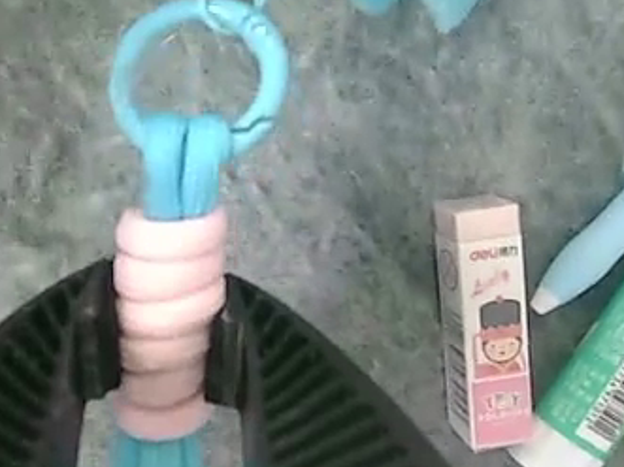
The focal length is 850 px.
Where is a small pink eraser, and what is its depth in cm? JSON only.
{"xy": [477, 230], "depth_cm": 20.1}
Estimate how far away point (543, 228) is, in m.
0.218
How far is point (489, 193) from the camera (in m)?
0.216
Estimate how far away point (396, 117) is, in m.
0.214
